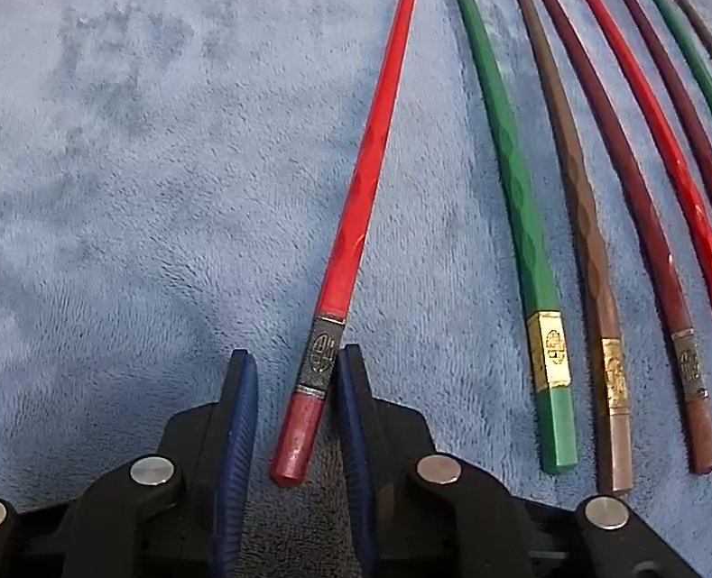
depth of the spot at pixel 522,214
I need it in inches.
Roughly 5.8 inches.
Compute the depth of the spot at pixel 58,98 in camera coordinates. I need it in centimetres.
15.1 centimetres from the camera.
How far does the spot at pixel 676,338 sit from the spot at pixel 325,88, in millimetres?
approx 129 millimetres
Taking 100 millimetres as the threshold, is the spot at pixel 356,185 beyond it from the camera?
Yes.
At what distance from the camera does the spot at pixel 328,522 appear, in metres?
The depth is 0.113 metres.
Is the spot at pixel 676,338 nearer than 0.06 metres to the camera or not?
No.
